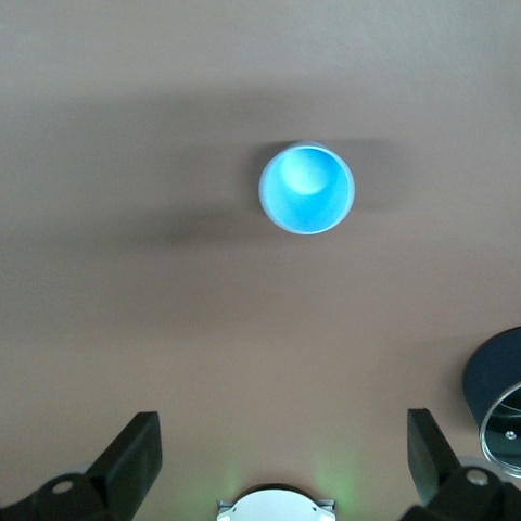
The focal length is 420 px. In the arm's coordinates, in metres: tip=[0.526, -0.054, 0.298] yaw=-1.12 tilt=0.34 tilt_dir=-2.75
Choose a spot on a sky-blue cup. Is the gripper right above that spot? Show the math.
Sky-blue cup: pixel (306, 183)
Where the gripper would land: (304, 196)
Error right in the picture ~ 0.002 m
Error up in the picture ~ 0.010 m
Picture right, in the arm's axes = (cos(yaw), sin(yaw)) = (cos(-1.12), sin(-1.12)) = (0.436, -0.900)
Picture up, in the arm's axes = (-sin(yaw), cos(yaw)) = (0.900, 0.436)
Move = error right * picture right + error up * picture up = 0.002 * (0.436, -0.900) + 0.010 * (0.900, 0.436) = (0.010, 0.003) m
New position = tip + move = (0.526, -0.054) + (0.010, 0.003) = (0.536, -0.051) m
Length of the move = sqrt(0.010**2 + 0.003**2) = 0.010 m
Lined up (within 0.02 m)? 0.010 < 0.02, so yes
